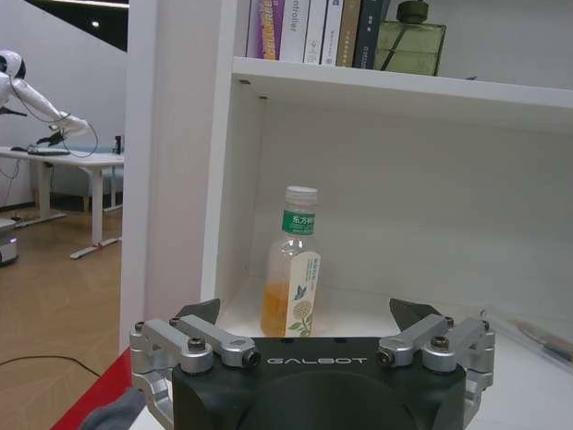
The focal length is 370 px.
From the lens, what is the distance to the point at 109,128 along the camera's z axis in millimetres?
4895

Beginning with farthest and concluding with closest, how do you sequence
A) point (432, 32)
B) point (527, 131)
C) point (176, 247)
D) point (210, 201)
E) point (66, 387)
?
point (66, 387) → point (176, 247) → point (527, 131) → point (432, 32) → point (210, 201)

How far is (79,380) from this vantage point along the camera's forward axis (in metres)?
1.437

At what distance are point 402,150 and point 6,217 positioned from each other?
4214 mm

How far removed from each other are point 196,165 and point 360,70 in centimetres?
39.4

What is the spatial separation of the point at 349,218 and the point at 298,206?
238 millimetres

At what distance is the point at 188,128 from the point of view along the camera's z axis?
684mm

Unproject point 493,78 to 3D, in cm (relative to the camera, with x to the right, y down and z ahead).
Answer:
(34.4, -22.8, 60.6)

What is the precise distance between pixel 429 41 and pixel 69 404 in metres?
1.576

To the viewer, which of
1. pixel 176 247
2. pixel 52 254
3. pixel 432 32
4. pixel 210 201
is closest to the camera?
pixel 210 201

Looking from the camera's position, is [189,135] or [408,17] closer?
[408,17]

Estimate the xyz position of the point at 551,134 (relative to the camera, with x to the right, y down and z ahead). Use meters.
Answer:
(0.443, -0.135, 0.606)

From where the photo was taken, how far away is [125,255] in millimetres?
731

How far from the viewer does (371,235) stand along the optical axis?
66.8cm

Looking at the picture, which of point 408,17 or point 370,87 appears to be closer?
point 370,87

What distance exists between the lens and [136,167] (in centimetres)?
69.8

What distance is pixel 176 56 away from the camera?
0.662 m

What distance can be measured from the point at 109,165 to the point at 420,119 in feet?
9.092

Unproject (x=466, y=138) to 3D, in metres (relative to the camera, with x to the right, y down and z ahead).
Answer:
(0.308, -0.131, 0.622)

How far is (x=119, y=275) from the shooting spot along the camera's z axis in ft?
8.217

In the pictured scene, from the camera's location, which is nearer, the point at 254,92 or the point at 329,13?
the point at 329,13

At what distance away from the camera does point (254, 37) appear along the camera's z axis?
46.3 cm

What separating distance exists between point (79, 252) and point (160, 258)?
2.445 meters
